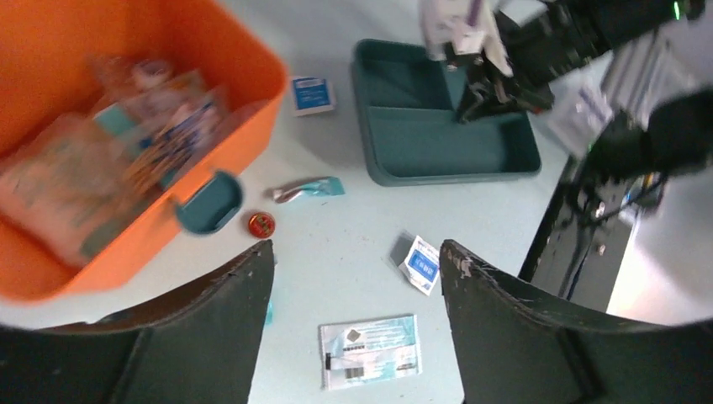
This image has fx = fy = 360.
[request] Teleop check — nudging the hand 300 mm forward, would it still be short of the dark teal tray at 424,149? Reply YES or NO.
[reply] NO
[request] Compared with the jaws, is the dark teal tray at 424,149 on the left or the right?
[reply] right
